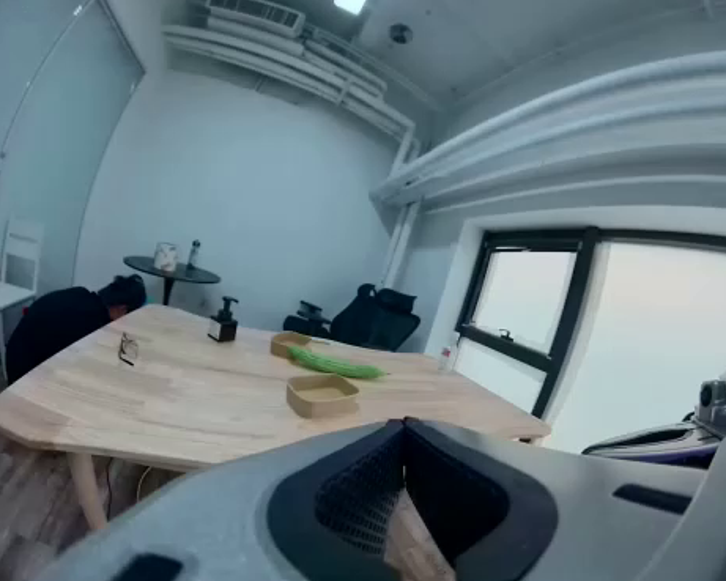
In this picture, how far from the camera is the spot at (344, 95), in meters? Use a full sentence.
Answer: In this image, the depth of the spot at (344, 95) is roughly 1.976 m.
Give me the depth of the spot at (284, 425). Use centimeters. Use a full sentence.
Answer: The distance from the camera to the spot at (284, 425) is 40.9 cm.
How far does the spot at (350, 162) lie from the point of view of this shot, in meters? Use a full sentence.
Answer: The distance from the camera to the spot at (350, 162) is 2.476 m.
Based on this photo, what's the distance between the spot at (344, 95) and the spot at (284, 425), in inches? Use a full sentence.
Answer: The estimated distance from the spot at (284, 425) to the spot at (344, 95) is 104.6 in.
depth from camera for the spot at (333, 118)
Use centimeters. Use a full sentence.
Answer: The camera sees the spot at (333, 118) at a depth of 234.5 cm.
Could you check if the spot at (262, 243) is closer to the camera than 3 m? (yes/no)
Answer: Yes
